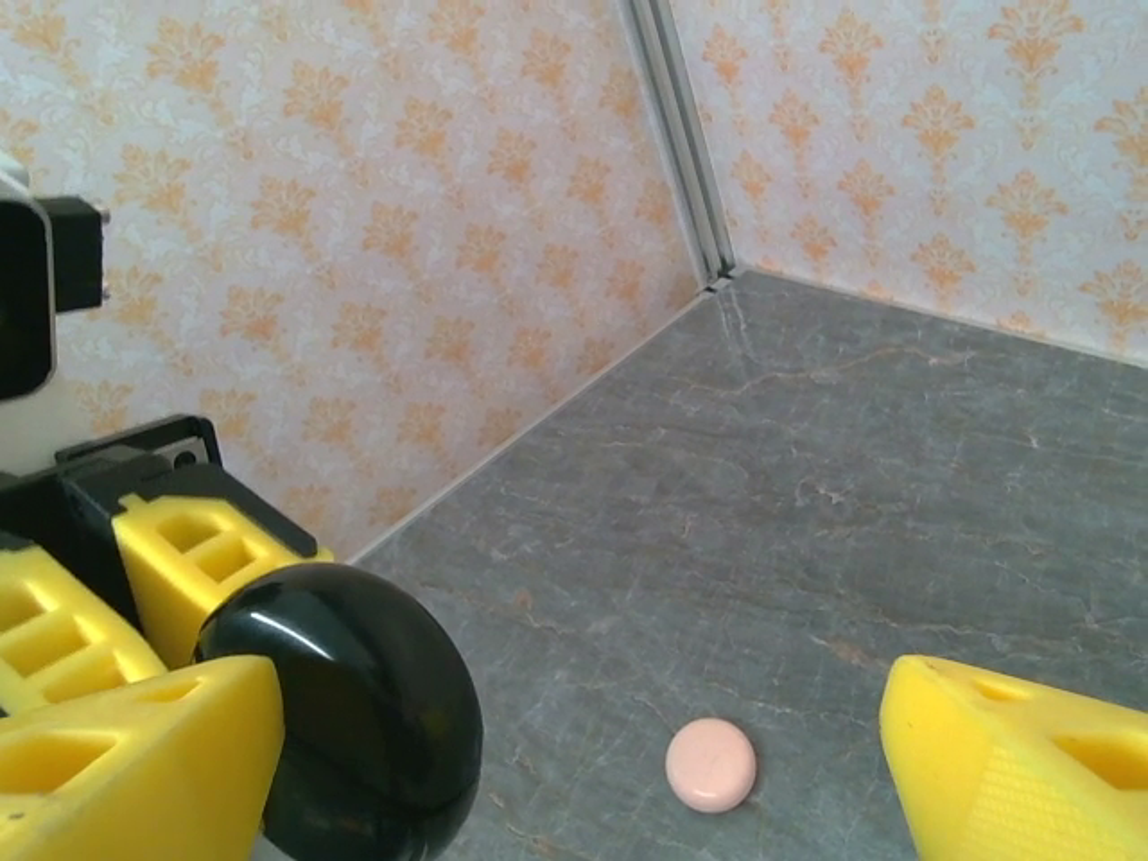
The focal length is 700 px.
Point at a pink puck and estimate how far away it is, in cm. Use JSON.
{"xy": [713, 766], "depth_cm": 37.7}
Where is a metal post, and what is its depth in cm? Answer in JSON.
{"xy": [682, 146], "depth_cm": 76.8}
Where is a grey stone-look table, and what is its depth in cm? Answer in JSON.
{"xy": [861, 467], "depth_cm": 52.0}
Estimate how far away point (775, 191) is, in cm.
73.0
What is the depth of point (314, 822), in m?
0.099
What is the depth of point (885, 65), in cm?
55.0
